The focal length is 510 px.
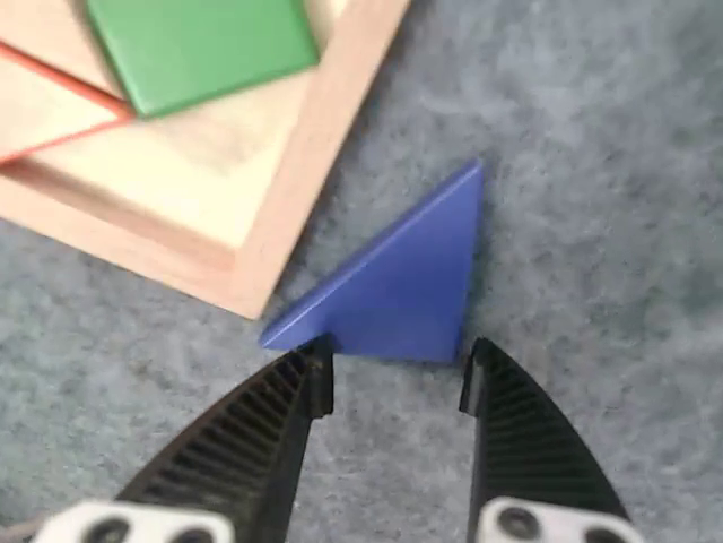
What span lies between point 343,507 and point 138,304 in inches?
3.28

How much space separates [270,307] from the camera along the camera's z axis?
12.5 centimetres

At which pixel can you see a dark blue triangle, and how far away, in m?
[401,294], 0.113 m

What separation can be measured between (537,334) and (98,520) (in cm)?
9.8

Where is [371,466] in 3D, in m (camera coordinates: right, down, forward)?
(0.004, 0.057, 0.145)

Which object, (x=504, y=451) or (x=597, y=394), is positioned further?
(x=597, y=394)

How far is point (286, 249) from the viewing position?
0.11m

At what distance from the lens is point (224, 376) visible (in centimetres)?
13.5

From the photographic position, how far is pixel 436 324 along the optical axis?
0.12 meters

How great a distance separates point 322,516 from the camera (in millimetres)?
154

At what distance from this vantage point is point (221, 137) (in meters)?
0.10

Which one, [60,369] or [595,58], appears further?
[60,369]

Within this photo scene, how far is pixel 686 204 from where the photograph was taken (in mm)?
109

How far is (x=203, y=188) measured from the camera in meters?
0.11

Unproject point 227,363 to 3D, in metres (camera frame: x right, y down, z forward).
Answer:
(-0.033, 0.025, 0.133)

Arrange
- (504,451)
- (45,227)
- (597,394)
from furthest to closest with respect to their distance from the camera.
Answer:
(597,394) → (45,227) → (504,451)

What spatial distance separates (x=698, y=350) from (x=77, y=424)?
6.46 inches

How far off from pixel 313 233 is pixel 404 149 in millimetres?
28
